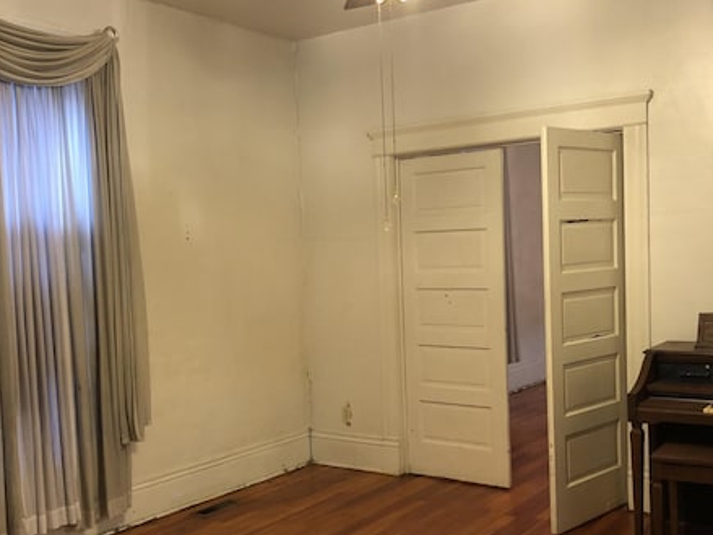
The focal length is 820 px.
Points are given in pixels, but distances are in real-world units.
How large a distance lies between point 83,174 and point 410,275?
2007mm

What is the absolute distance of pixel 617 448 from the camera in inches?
167

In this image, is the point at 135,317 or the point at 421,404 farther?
the point at 421,404

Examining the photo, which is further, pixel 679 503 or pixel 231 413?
pixel 231 413

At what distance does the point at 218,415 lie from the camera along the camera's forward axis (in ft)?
15.6

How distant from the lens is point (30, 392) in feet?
11.9

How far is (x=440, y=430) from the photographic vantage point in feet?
16.2

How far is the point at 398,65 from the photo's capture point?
498 centimetres

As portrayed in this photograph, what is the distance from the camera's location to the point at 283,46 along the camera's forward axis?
5.31 metres

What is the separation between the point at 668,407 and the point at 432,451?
1.85m

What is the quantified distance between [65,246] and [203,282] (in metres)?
1.00

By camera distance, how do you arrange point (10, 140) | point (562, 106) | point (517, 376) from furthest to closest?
1. point (517, 376)
2. point (562, 106)
3. point (10, 140)

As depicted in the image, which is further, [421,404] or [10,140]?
[421,404]

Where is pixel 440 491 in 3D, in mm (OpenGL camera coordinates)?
(481, -1277, -4643)

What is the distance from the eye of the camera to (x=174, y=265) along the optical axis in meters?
4.52

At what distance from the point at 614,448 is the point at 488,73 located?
2.14m

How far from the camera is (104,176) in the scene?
4.01 m

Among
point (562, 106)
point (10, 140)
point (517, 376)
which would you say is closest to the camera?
point (10, 140)

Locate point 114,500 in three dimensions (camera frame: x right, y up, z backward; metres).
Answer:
(-1.19, -1.15, -4.02)

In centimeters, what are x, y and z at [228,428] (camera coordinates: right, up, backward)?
(-76, -95, -481)

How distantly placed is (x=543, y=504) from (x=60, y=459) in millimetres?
2460

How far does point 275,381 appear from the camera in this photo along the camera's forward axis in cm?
515

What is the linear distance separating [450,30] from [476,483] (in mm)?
2620
